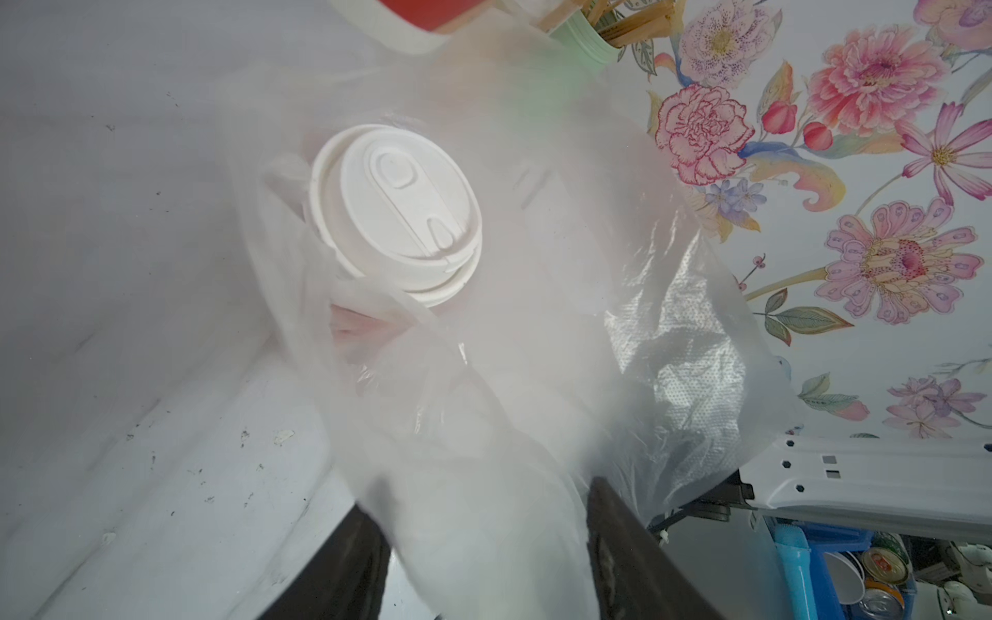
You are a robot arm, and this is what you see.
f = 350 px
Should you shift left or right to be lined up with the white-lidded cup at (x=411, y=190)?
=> Left, that's it.
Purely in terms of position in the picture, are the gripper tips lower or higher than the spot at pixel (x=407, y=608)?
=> In the picture, the gripper tips appear higher than the spot at pixel (x=407, y=608).
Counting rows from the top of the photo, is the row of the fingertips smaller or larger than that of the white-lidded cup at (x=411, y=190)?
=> The row number is larger for the fingertips.
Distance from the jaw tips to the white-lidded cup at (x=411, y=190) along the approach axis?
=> Estimated 110 mm.
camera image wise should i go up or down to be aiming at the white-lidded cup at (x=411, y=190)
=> I'd say up.
